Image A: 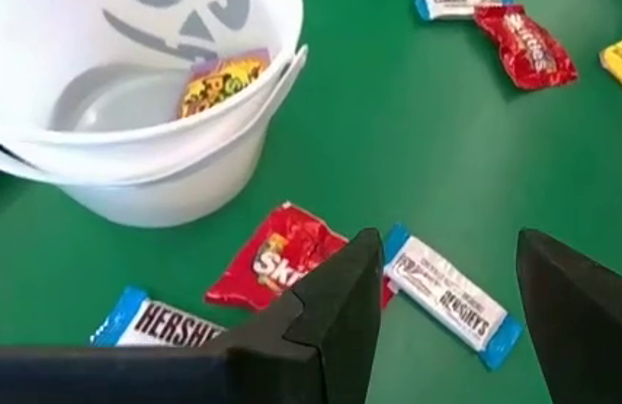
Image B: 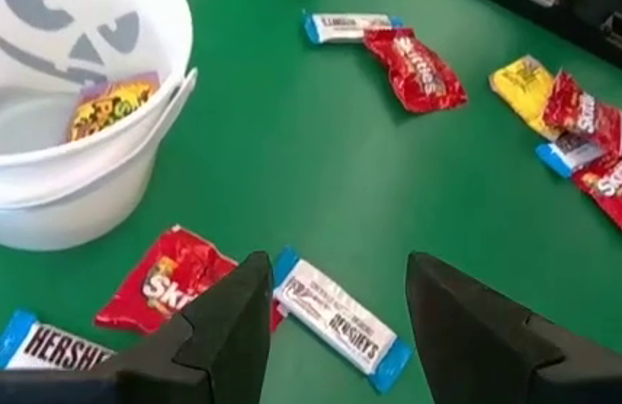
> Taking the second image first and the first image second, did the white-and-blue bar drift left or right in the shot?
Right.
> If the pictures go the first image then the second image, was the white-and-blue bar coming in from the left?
No.
